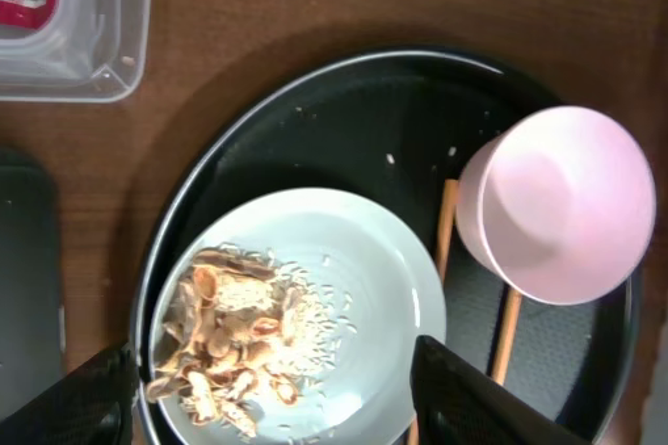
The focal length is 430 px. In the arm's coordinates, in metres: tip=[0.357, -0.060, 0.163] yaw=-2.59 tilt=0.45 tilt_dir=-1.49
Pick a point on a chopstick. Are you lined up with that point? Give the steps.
Chopstick: at (450, 187)
Going straight down, the gripper lands at: (218, 252)
Error right in the picture ≈ 0.158 m
Error up in the picture ≈ 0.040 m
Picture right, in the arm's axes = (cos(yaw), sin(yaw)) = (cos(-2.59), sin(-2.59)) = (-0.852, -0.524)
Picture up, in the arm's axes = (-sin(yaw), cos(yaw)) = (0.524, -0.852)
Move = error right × picture right + error up × picture up = 0.158 × (-0.852, -0.524) + 0.040 × (0.524, -0.852) = (-0.114, -0.117) m
Target = tip + move = (0.357, -0.060) + (-0.114, -0.117) = (0.243, -0.177) m
Length of the move = √((-0.114)² + (-0.117)²) = 0.163 m
Lined up (within 0.02 m)? 0.163 ≥ 0.02, so no
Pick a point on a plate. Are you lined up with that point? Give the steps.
Plate: at (324, 229)
Going straight down, the gripper lands at: (218, 252)
Error right in the picture ≈ 0.068 m
Error up in the picture ≈ 0.012 m
Picture right, in the arm's axes = (cos(yaw), sin(yaw)) = (cos(-2.59), sin(-2.59)) = (-0.852, -0.524)
Picture up, in the arm's axes = (-sin(yaw), cos(yaw)) = (0.524, -0.852)
Move = error right × picture right + error up × picture up = 0.068 × (-0.852, -0.524) + 0.012 × (0.524, -0.852) = (-0.052, -0.046) m
Target = tip + move = (0.357, -0.060) + (-0.052, -0.046) = (0.305, -0.106) m
Length of the move = √((-0.052)² + (-0.046)²) = 0.069 m
Lined up (within 0.02 m)? 0.069 ≥ 0.02, so no
